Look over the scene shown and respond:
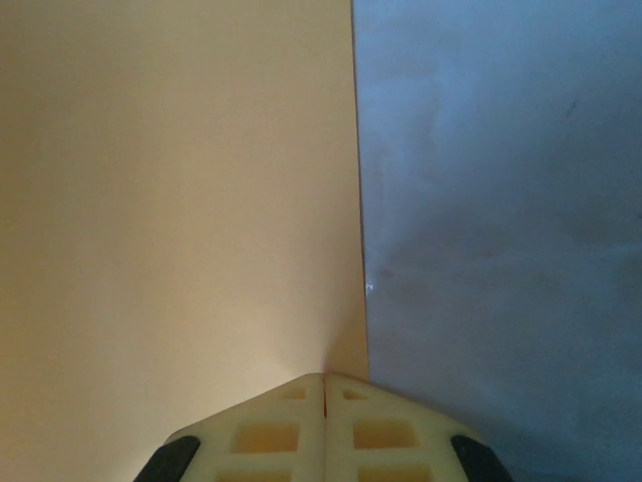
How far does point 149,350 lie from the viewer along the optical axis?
113 millimetres

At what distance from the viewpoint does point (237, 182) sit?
0.09 m

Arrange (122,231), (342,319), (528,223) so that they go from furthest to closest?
(122,231) → (342,319) → (528,223)

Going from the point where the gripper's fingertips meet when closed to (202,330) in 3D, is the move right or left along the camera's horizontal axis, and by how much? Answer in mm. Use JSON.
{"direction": "left", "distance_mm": 32}

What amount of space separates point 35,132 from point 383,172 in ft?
0.34

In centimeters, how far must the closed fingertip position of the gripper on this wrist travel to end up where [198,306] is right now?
3.9

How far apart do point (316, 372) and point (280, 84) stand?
0.06 m

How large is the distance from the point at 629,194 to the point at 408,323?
0.131 ft

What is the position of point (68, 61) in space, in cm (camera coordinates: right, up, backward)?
(-6.5, 4.7, -10.0)

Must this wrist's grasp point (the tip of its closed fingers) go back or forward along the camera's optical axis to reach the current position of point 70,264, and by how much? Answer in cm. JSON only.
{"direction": "forward", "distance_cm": 2.5}

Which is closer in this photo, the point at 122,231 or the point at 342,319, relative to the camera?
the point at 342,319

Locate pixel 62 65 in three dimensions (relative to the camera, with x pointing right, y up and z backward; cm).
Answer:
(-6.7, 4.7, -10.1)

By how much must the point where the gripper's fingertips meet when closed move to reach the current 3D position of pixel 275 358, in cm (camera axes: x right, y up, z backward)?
(-1.2, 0.8, -0.1)

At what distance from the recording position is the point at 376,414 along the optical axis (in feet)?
0.23

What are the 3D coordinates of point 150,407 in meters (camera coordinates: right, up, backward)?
(-0.052, -0.049, -0.119)

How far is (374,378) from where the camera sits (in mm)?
84

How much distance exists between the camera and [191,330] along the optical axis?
105 mm

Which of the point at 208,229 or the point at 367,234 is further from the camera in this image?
the point at 208,229

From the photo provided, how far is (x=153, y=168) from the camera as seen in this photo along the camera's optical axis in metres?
0.10

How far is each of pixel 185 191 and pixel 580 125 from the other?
0.261 ft

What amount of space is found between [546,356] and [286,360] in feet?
0.18

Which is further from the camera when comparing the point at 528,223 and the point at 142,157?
the point at 142,157

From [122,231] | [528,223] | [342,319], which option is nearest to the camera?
[528,223]

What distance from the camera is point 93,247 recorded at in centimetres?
11.3

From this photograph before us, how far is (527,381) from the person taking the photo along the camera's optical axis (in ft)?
0.21

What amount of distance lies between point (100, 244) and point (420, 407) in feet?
0.31

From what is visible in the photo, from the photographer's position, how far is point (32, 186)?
0.379ft
